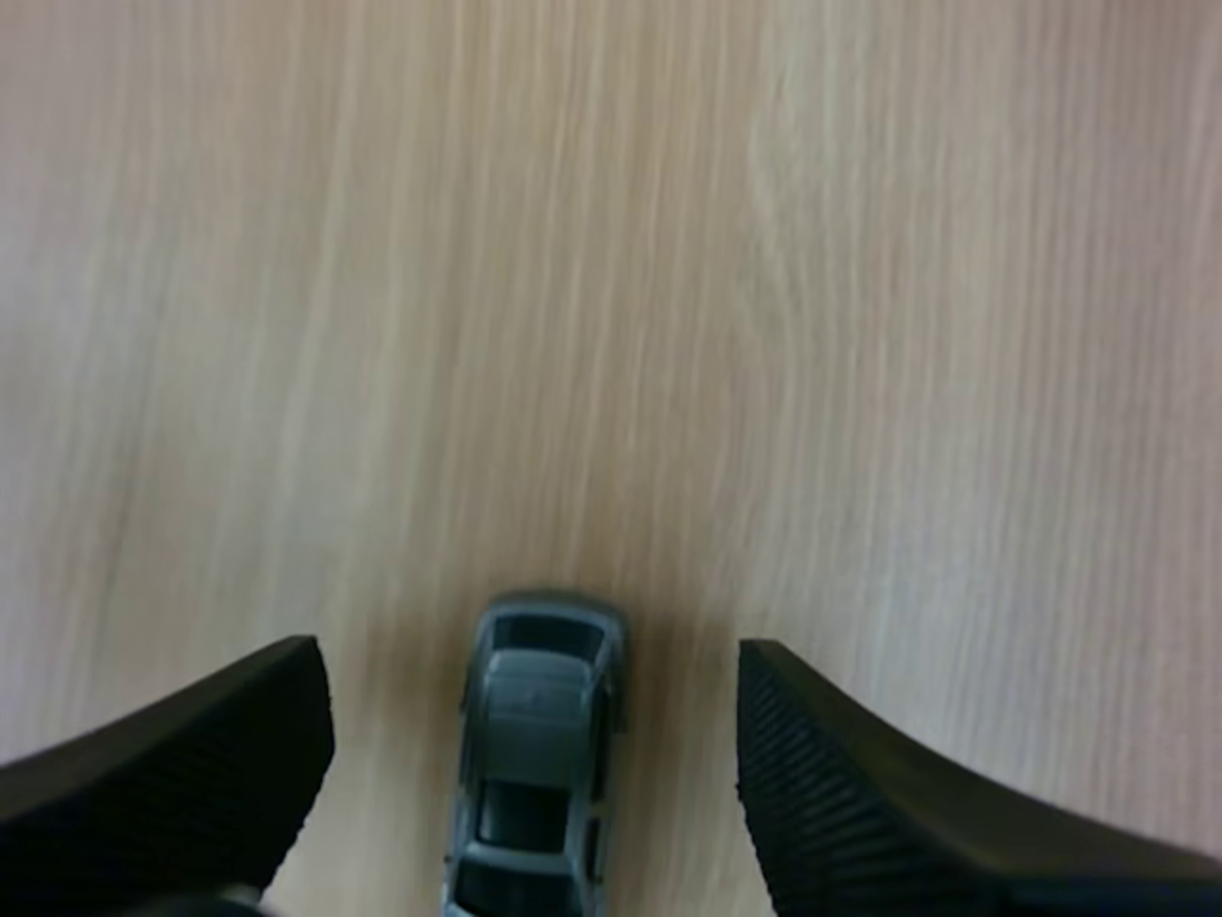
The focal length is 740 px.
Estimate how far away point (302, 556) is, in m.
0.134
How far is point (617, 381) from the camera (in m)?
0.135
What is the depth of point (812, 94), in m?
0.138
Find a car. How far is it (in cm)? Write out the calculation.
Position in the image: (531, 774)
Edges: (460, 750), (608, 765)
Apparent span = √((608 - 460)² + (765 - 750)²) = 149 px
Physical span ≈ 2.3 cm
Distance = focal length × physical span / apparent span = 740 × 2.3 / 149 = 11.4 cm
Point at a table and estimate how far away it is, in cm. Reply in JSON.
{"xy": [802, 287], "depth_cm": 13.6}
